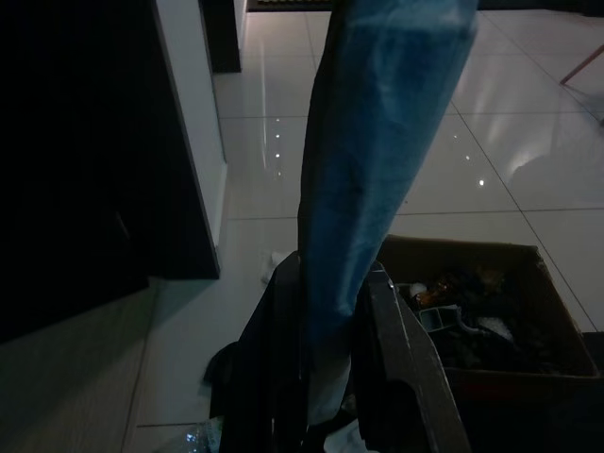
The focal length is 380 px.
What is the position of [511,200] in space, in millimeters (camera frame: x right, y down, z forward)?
(603, -82, 1087)

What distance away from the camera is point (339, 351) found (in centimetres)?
7.9

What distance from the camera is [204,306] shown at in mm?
849

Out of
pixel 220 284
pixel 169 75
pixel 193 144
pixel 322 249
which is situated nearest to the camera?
pixel 322 249

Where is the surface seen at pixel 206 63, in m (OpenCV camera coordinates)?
(-0.209, -0.355, 0.809)

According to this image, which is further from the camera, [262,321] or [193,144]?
[193,144]

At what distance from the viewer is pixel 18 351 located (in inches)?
31.03

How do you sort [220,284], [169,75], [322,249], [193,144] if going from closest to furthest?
[322,249] < [169,75] < [193,144] < [220,284]

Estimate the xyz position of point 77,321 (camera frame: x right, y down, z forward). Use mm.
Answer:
(-495, 203, 824)

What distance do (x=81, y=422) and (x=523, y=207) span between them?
3.884ft

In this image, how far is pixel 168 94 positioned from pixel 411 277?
0.614 m

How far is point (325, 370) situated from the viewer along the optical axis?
0.082 metres

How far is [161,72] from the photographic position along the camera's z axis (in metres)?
0.514

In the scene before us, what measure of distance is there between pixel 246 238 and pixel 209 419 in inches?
16.83

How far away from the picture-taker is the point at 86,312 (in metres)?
0.836

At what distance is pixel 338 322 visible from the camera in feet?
0.243

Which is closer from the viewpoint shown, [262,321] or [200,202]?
[262,321]

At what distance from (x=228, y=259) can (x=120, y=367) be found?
1.068 feet

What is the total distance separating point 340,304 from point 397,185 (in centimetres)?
2.5

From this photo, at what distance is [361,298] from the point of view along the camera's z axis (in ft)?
0.238

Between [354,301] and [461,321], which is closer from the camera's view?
[354,301]

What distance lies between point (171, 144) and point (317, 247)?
1.969ft

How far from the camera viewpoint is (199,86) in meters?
0.734
